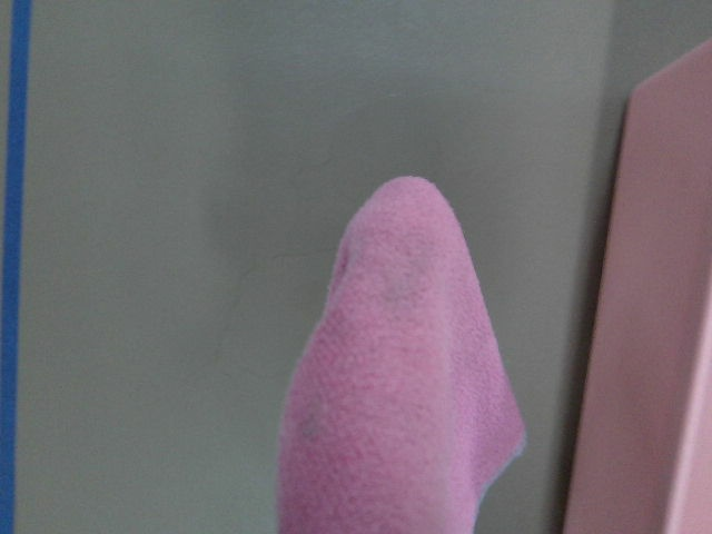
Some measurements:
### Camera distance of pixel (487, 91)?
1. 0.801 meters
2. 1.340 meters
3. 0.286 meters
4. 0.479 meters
3

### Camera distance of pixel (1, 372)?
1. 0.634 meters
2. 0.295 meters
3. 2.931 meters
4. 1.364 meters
2

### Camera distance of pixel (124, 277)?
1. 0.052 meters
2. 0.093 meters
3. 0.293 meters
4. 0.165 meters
3

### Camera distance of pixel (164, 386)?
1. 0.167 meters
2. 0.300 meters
2

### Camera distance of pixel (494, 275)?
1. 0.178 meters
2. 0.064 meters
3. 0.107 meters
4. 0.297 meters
4

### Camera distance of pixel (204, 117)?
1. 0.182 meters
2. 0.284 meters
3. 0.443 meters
2

